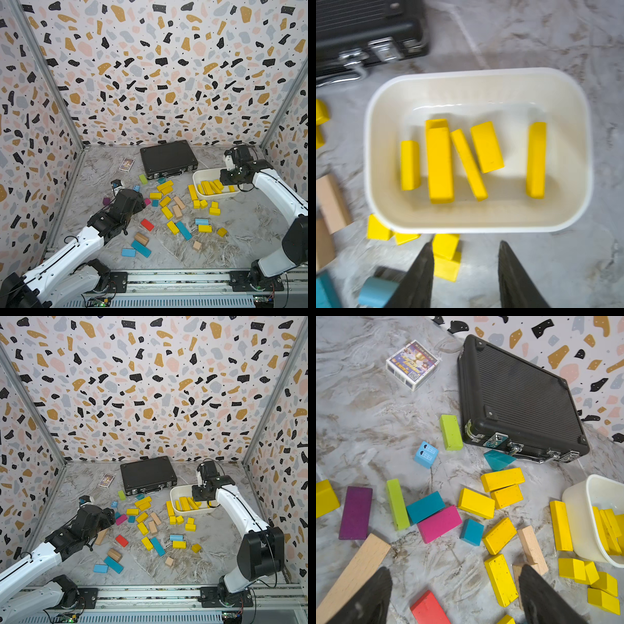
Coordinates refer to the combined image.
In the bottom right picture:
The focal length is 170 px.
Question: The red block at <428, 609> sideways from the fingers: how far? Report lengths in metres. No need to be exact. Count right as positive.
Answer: -0.03

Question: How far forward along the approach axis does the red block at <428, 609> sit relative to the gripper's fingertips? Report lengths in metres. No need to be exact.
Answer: 0.05

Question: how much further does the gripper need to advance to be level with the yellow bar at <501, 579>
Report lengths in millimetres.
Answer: 100

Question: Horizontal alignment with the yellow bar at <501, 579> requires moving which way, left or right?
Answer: right

